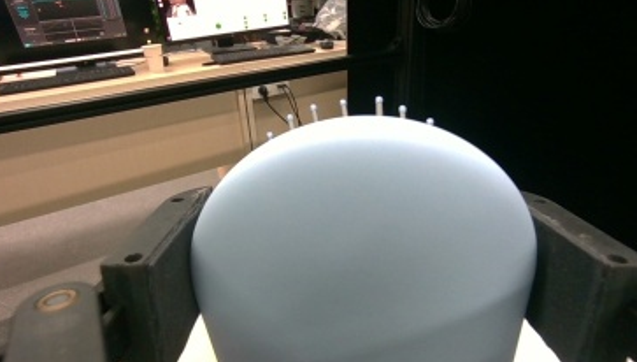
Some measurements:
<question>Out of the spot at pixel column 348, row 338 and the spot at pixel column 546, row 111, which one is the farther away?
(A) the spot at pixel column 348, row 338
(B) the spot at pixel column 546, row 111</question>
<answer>(B) the spot at pixel column 546, row 111</answer>
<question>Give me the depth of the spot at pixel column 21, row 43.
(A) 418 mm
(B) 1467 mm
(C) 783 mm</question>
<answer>(B) 1467 mm</answer>
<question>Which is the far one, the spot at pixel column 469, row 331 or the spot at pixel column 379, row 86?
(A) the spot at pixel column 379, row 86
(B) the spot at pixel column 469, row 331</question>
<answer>(A) the spot at pixel column 379, row 86</answer>
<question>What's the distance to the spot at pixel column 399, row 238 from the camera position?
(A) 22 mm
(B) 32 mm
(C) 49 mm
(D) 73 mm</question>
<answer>(D) 73 mm</answer>
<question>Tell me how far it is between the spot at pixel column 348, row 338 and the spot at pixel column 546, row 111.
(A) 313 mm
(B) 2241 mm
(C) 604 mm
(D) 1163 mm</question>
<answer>(D) 1163 mm</answer>
